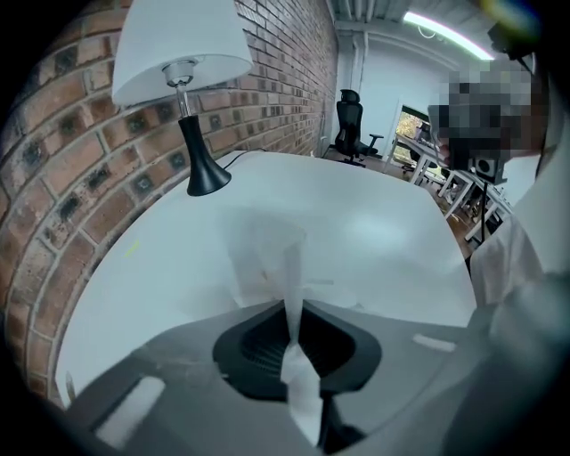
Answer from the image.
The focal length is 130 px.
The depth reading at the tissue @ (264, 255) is 14.2 cm.
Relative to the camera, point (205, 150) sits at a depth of 19.9 cm.
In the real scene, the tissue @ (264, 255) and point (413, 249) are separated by 19.0 cm, point to point.
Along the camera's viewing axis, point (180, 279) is 11.9 cm out.
